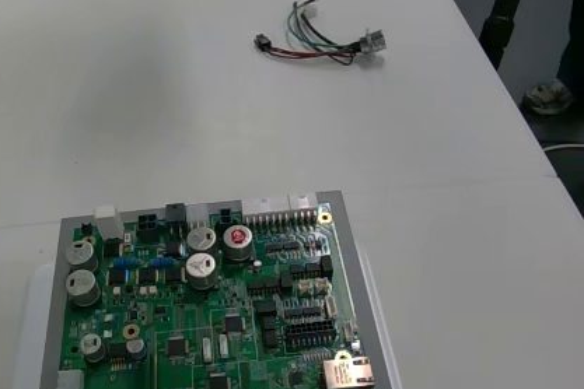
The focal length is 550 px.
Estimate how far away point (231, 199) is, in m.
0.57
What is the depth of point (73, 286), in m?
0.32
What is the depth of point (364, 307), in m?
0.32
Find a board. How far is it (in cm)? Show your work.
Position in the image: (289, 323)
Edge pixels: (63, 327), (351, 299)
Span in the image = √((351 - 63)² + (327 - 299)²) = 289 px
Real span ≈ 17.2 cm
Distance = focal length · real span / span in the image = 550 · 17.2 / 289 = 32.7 cm
